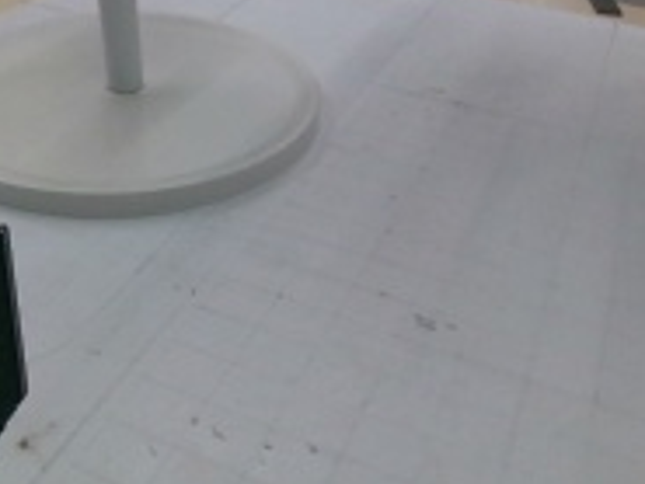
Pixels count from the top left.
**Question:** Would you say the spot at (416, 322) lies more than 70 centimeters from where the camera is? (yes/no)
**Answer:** no

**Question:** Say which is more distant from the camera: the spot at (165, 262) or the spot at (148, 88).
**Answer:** spot at (148, 88)

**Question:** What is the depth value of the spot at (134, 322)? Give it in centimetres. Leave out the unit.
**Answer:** 27.7

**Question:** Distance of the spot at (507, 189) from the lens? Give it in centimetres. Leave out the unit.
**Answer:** 37.3

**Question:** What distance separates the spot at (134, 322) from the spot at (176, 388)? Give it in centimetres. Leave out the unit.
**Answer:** 3.6

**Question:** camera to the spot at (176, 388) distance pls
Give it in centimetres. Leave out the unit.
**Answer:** 25.4

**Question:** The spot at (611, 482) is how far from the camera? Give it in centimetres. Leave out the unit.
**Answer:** 24.0

